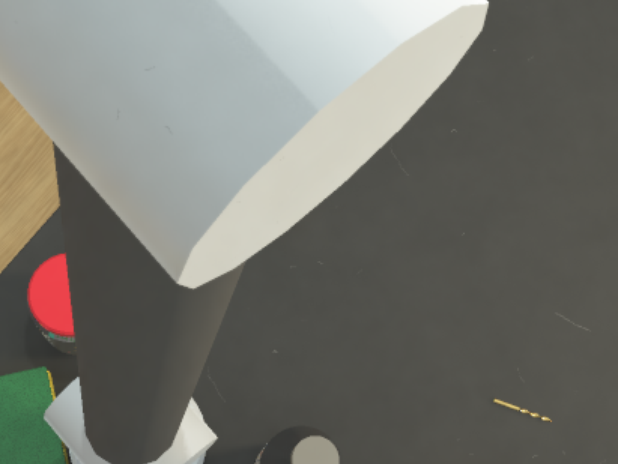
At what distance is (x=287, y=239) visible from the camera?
1.009 m

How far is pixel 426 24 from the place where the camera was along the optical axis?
8.20 inches

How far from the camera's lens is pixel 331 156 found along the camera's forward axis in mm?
243

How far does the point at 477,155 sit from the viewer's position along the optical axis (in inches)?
41.17

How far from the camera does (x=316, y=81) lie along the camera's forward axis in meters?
0.200

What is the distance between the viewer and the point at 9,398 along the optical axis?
3.014 feet

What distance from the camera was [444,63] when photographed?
0.824ft

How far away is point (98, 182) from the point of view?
9.08 inches

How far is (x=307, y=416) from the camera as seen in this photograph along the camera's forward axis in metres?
0.970
